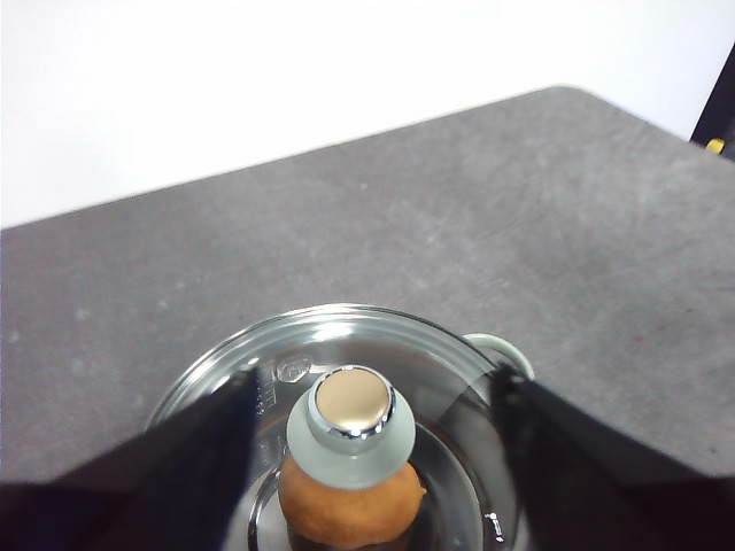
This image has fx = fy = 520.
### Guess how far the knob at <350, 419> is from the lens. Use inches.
10.5 in

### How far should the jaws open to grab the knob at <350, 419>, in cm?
6.3 cm

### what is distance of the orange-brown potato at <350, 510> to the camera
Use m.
0.300 m

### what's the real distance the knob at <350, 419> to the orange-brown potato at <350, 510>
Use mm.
70 mm

